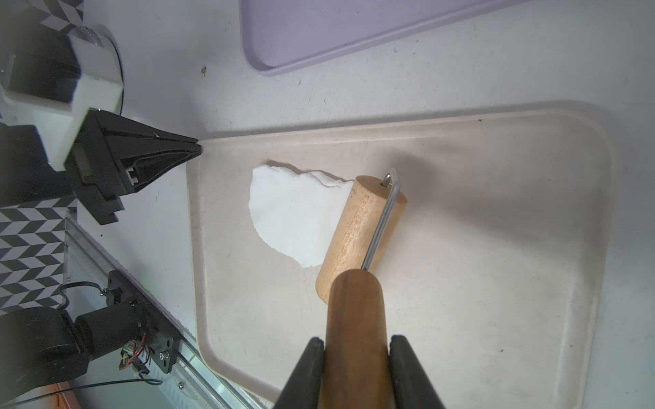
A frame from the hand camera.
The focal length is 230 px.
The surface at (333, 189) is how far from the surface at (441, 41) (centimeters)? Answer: 12.9cm
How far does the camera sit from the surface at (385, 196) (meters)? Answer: 0.147m
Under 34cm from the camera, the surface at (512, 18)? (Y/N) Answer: Y
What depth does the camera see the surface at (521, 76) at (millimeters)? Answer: 147mm
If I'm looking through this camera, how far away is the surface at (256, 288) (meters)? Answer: 0.263m
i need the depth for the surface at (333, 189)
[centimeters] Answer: 20.6cm
